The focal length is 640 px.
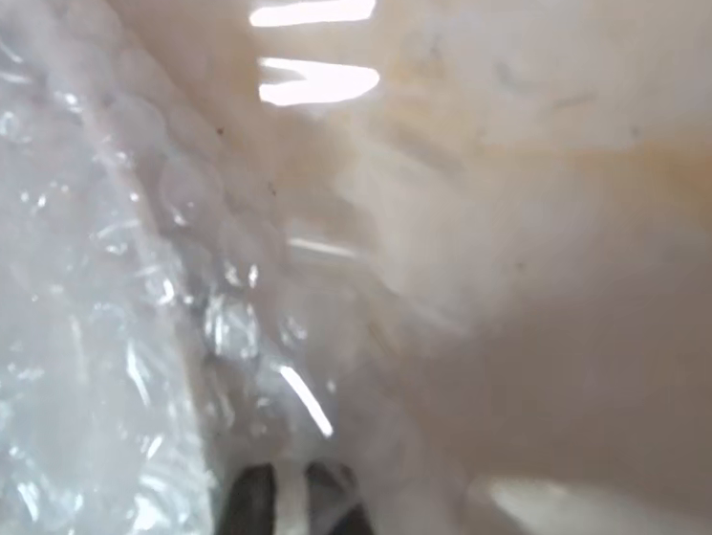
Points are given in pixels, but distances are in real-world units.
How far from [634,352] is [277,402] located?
49mm

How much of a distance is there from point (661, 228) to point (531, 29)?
23mm

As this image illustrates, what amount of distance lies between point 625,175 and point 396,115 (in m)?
0.028

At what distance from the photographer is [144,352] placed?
0.103 metres

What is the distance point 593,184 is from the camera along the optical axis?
7.3cm

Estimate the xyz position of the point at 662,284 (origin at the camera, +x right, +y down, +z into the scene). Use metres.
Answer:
(0.031, 0.001, 0.072)

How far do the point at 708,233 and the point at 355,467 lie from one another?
5.6 cm

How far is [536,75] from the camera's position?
0.072 meters

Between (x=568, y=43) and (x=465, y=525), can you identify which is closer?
(x=568, y=43)

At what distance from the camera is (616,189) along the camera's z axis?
7.1 centimetres

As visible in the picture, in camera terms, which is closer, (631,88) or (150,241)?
(631,88)

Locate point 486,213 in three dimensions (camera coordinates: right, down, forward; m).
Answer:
(0.015, -0.007, 0.081)

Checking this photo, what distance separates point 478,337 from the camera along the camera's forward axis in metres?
0.087

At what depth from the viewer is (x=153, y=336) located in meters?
0.101

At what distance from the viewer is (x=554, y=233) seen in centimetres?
7.7

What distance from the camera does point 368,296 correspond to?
96 mm

